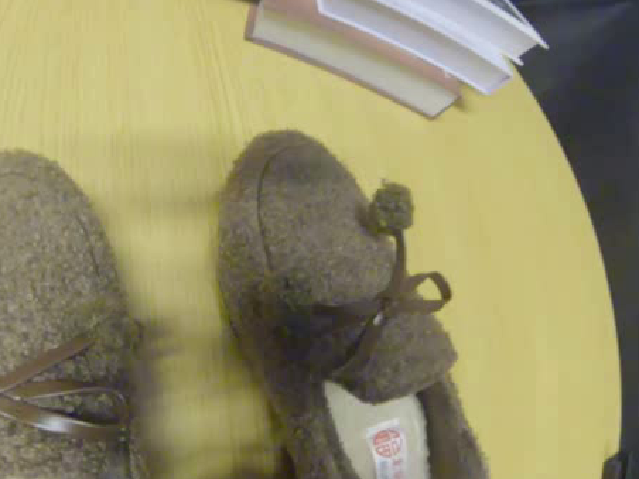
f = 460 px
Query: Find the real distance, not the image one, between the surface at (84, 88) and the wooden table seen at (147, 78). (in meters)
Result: 0.040 m
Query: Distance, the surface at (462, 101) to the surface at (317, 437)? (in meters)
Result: 0.393 m
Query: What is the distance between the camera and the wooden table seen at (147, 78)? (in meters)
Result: 0.252 m
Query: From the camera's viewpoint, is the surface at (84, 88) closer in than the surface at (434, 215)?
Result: Yes
